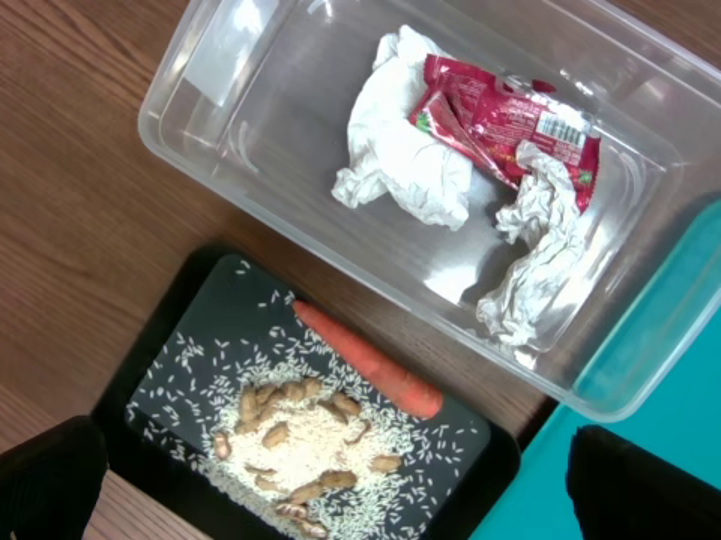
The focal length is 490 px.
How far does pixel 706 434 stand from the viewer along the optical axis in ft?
1.215

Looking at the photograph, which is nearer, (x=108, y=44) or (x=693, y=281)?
(x=693, y=281)

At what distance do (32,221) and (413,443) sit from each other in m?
0.344

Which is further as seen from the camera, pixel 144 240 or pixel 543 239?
pixel 144 240

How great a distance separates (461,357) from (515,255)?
86 mm

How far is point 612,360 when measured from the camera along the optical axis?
34.8 cm

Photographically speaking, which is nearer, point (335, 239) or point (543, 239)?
point (543, 239)

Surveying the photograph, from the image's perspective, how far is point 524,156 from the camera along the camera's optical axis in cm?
31.3

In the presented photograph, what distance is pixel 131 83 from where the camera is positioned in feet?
1.191

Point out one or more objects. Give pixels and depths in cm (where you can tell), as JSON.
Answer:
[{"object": "clear tub", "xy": [232, 60]}, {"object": "carrot", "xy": [367, 368], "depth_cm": 34.7}, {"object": "black tray", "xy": [181, 324], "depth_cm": 37.0}, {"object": "red wrapper", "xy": [502, 122], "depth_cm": 31.7}]

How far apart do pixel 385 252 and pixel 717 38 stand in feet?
0.913

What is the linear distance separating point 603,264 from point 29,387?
455mm

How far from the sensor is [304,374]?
1.215ft

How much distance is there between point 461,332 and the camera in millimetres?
326

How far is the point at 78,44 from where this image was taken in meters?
0.362

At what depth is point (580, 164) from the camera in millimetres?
321

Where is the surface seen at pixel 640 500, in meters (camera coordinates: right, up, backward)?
(0.043, -0.035, -0.076)

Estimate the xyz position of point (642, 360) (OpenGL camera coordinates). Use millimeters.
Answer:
(158, -51, -280)
